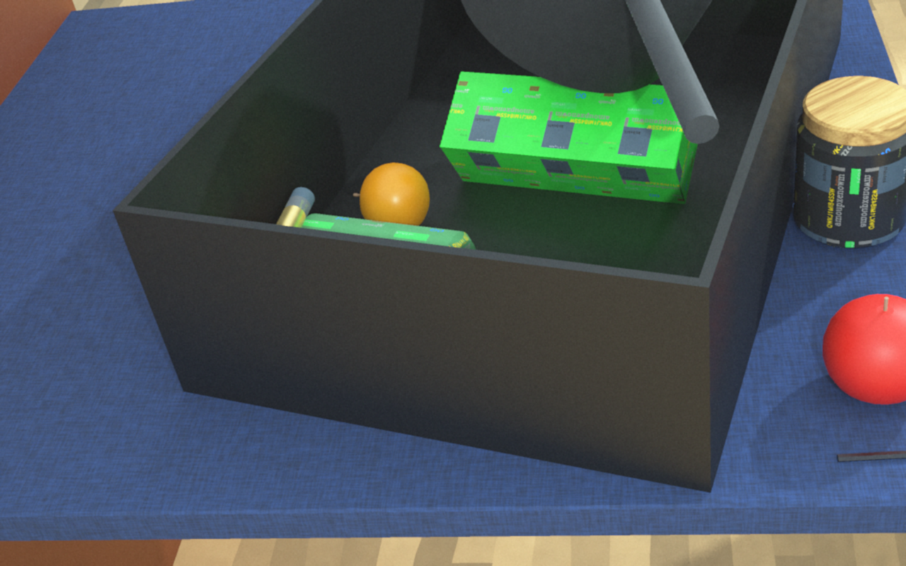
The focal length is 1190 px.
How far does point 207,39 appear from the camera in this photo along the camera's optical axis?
4.513ft

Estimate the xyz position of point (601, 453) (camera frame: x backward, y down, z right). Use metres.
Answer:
(-0.774, 0.110, 0.097)

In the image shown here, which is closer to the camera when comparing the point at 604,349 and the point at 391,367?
the point at 604,349

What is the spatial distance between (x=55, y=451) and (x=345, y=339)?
0.249 m

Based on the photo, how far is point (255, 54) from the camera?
132.8cm

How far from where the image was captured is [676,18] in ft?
2.948

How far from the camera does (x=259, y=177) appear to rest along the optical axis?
3.132 ft

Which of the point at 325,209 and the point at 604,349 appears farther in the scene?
the point at 325,209

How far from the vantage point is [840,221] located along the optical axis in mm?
907

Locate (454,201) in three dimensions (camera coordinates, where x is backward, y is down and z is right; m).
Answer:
(-1.047, -0.072, 0.002)

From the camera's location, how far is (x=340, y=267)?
2.473ft

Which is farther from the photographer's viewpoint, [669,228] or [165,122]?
[165,122]

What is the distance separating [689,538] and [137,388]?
3.120 ft

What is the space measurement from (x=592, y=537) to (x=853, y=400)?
89.9 centimetres

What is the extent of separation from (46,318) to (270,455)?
28.3 centimetres

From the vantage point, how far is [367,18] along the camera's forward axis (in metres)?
1.092

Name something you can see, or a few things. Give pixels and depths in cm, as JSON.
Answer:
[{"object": "box", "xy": [568, 139], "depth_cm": 97.7}]

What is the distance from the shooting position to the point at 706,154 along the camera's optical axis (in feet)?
3.439
